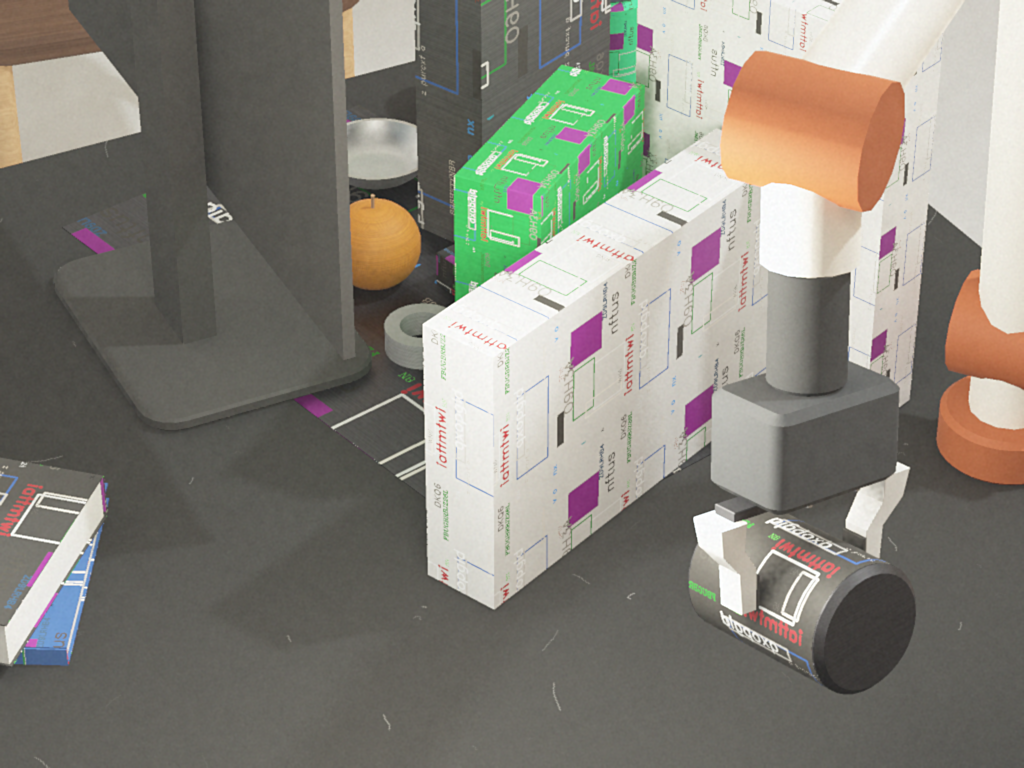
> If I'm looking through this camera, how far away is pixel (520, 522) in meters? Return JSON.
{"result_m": 1.85}
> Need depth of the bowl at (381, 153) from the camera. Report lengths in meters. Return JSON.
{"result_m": 2.31}
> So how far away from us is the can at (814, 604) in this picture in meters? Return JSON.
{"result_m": 1.57}
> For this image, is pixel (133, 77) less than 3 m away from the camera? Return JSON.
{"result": true}
